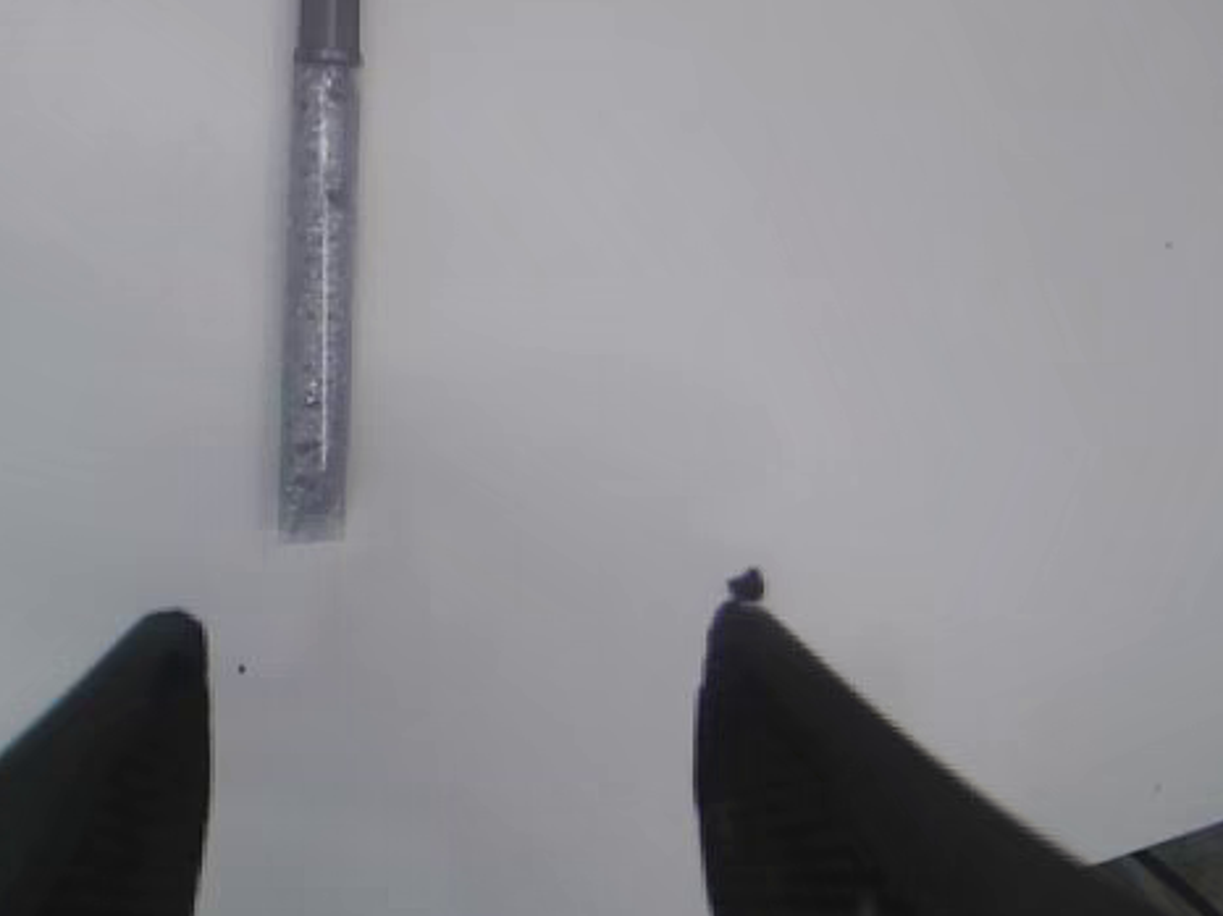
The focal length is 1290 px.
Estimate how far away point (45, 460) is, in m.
0.264
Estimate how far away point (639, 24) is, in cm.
27.4
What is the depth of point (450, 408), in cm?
27.7
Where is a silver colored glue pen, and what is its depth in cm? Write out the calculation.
Location: (329, 30)
Edges: (289, 215), (352, 217)
Size in pixels = √((352 - 289)² + (217 - 215)²) = 63 px
Physical size ≈ 1.3 cm
Depth = focal length × physical size / size in pixels = 1290 × 1.3 / 63 = 26.6 cm
